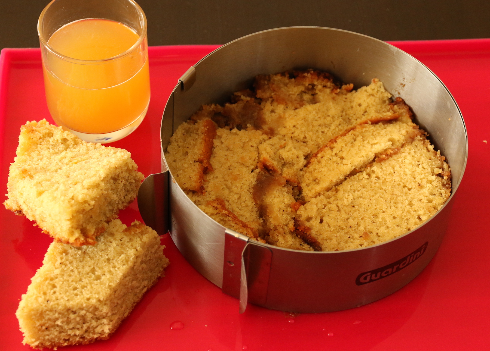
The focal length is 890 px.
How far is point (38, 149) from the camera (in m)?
0.578
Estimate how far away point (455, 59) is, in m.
0.709
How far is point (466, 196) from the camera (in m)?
0.628
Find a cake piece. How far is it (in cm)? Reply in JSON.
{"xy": [379, 199], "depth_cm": 58.3}
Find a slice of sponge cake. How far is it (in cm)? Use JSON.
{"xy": [69, 183], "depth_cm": 54.8}
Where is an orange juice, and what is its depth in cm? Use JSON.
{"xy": [96, 76], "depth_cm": 58.7}
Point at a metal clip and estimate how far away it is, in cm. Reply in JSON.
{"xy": [246, 269], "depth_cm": 52.6}
